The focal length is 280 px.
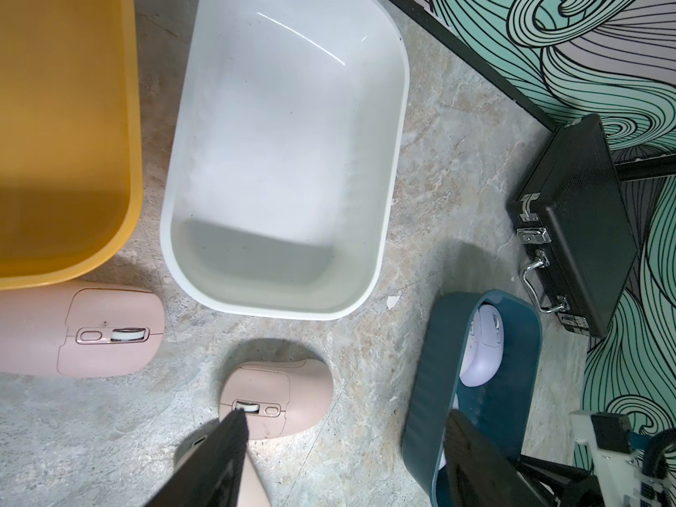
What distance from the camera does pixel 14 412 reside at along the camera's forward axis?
188 millimetres

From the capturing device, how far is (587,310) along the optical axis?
45.1 cm

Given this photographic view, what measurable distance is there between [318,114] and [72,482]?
33.5 cm

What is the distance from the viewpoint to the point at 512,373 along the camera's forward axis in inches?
15.46

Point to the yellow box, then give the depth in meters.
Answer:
(31, 175), 0.187 meters

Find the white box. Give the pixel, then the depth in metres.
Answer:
(273, 309), 0.202 metres

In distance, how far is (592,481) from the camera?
12.03 inches

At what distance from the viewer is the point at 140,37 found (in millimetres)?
213

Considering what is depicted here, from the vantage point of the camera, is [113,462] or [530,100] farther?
[530,100]

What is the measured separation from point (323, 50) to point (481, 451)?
12.36 inches

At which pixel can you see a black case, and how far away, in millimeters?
[580,228], 415 millimeters

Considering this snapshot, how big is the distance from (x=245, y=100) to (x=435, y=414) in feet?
1.15

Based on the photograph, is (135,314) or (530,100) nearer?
(135,314)

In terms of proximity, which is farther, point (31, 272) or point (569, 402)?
point (569, 402)

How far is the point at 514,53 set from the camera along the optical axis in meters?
0.41

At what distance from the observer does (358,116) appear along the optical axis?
295mm

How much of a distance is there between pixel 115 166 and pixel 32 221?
0.06m

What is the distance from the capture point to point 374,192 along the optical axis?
0.852ft

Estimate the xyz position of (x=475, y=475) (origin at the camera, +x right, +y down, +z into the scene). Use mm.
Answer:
(35, 53, 70)

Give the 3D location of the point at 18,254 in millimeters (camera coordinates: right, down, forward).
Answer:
(-201, 1, 184)
